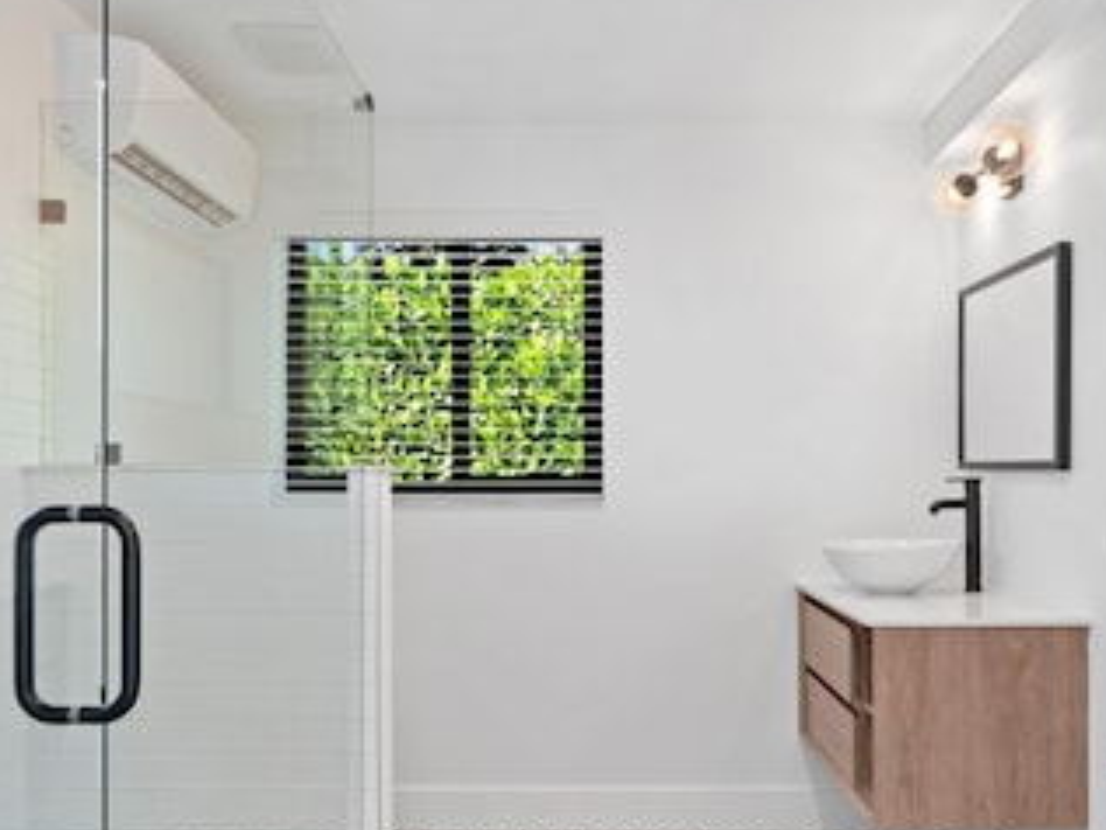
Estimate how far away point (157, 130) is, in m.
1.729
